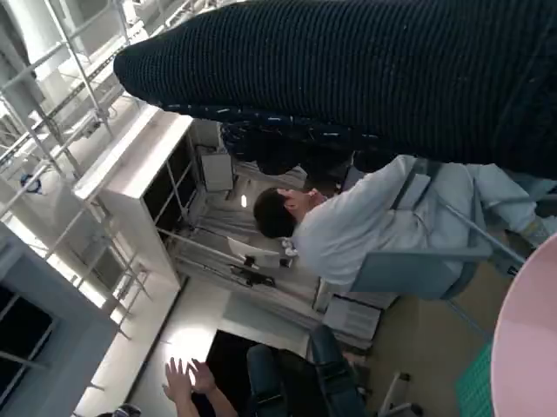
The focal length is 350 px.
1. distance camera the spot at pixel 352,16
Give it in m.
Maybe 0.077 m.
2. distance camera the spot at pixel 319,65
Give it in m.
Maybe 0.080 m.
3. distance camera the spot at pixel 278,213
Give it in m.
Maybe 1.239 m.
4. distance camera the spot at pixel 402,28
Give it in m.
Maybe 0.073 m.
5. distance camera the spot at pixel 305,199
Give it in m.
Maybe 1.233 m.
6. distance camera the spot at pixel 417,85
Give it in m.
Maybe 0.074 m.
